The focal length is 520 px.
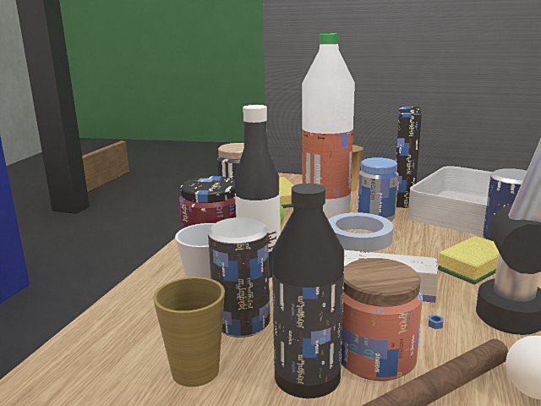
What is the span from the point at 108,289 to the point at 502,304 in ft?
5.565

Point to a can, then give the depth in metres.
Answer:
(242, 274), 0.549 metres

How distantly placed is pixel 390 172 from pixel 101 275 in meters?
1.584

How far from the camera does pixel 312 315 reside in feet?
1.491

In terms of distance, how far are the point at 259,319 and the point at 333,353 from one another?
4.78 inches

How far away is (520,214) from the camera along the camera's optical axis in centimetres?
55.0

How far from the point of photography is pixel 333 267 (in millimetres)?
447

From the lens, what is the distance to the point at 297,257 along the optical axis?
442 mm

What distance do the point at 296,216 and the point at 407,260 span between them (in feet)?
0.890

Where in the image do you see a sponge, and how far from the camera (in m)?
(470,260), 0.689 m

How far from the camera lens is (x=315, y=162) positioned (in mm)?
880

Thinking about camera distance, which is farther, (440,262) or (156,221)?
(156,221)

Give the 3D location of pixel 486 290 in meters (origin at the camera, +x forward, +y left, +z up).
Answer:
(0.599, -0.251, -0.101)

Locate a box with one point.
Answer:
[407, 151]

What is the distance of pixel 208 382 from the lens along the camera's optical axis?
1.669 feet

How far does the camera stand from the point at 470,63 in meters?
1.088

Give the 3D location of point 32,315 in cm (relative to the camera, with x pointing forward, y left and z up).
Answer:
(183.8, 84.8, -39.9)

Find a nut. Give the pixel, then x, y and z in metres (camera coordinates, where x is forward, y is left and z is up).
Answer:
(435, 321), at (0.587, -0.188, -0.135)

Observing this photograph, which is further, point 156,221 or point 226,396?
point 156,221

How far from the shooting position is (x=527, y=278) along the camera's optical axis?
1.851 ft

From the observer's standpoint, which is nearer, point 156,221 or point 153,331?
point 153,331
